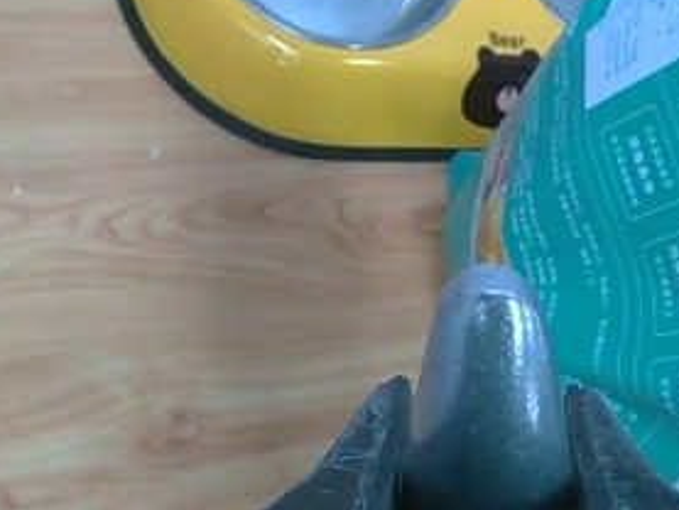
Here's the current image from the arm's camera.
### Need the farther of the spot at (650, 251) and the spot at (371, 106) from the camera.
the spot at (371, 106)

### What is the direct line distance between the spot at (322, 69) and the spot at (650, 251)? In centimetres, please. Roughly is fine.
~25 cm

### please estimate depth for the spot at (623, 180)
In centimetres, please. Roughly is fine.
~32 cm

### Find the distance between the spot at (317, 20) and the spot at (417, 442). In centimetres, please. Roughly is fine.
~46 cm

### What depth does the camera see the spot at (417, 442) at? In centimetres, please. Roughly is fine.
~12 cm

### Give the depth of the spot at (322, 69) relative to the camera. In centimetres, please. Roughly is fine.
~53 cm

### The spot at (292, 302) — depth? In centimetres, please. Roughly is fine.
~53 cm

